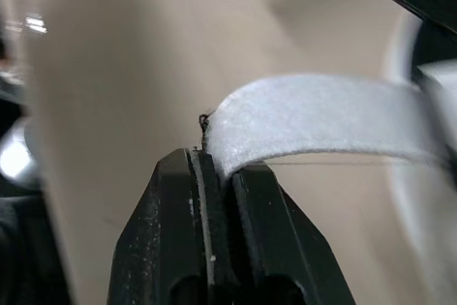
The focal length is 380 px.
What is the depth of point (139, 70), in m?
0.184
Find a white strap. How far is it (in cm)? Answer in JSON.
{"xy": [319, 122], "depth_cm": 7.6}
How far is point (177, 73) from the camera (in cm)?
17.6
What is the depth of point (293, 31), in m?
0.159
